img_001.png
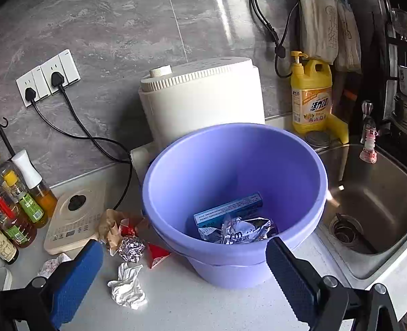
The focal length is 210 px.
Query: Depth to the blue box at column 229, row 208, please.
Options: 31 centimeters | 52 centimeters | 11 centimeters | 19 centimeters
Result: 31 centimeters
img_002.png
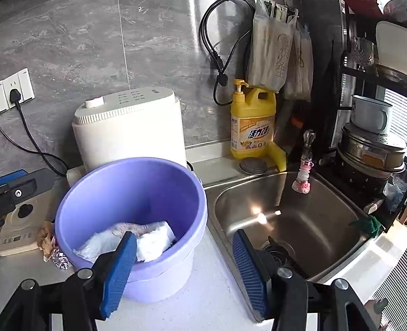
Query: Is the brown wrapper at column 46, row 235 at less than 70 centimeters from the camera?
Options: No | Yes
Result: Yes
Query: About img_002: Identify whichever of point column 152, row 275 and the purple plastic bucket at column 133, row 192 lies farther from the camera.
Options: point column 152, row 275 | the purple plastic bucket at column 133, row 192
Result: the purple plastic bucket at column 133, row 192
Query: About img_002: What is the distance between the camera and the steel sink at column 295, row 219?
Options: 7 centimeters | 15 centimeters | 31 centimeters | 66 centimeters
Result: 66 centimeters
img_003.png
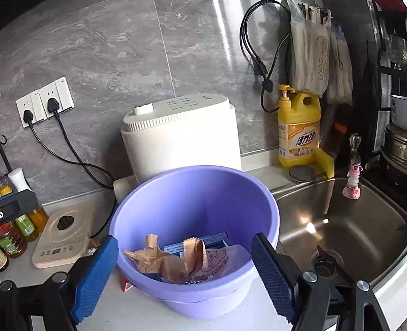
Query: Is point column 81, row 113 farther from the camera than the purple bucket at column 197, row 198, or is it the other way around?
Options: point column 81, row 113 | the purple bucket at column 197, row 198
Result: point column 81, row 113
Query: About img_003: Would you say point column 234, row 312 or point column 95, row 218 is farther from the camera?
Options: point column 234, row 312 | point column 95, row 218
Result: point column 95, row 218
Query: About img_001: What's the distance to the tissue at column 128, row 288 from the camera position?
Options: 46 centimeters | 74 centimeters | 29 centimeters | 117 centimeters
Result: 29 centimeters
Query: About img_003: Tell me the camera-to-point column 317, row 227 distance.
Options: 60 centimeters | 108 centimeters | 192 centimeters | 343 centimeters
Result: 60 centimeters
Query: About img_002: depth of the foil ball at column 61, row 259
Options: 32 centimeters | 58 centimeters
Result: 32 centimeters
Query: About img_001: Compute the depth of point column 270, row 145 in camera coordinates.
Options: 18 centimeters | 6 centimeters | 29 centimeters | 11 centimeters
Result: 29 centimeters
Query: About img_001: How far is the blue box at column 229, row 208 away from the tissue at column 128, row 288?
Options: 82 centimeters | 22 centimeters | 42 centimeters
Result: 22 centimeters
